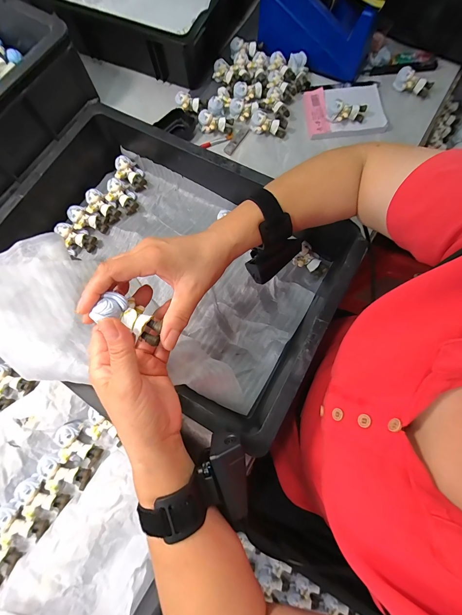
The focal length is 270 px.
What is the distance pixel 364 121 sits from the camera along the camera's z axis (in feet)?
1.425

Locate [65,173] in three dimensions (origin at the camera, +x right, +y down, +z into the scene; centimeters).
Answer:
(-27.2, -22.0, 44.5)

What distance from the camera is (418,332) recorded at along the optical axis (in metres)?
0.217

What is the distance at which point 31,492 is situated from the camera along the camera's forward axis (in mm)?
320

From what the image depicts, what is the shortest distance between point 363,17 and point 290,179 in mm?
305

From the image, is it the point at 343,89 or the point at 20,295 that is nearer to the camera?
the point at 20,295

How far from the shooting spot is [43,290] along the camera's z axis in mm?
305

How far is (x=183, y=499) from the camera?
20.6 centimetres

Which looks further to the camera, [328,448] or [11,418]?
[11,418]

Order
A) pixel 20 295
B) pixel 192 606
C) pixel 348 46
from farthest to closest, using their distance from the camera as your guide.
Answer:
pixel 348 46, pixel 20 295, pixel 192 606

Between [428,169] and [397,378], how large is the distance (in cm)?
18.1

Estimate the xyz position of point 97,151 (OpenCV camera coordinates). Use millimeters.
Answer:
(-223, -260, 450)

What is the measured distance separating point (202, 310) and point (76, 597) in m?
0.356

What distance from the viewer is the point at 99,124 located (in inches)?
16.18

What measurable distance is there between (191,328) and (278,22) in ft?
1.704

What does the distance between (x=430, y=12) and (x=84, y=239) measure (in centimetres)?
59.2

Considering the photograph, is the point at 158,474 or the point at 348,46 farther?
the point at 348,46

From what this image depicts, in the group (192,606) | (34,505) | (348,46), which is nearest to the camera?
(192,606)

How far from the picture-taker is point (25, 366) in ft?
0.839

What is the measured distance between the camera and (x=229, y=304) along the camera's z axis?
0.399 m

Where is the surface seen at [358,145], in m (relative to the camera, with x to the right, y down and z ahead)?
(0.139, -0.177, 0.296)

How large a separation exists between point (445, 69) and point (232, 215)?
0.442 m

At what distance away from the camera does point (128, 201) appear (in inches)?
17.35
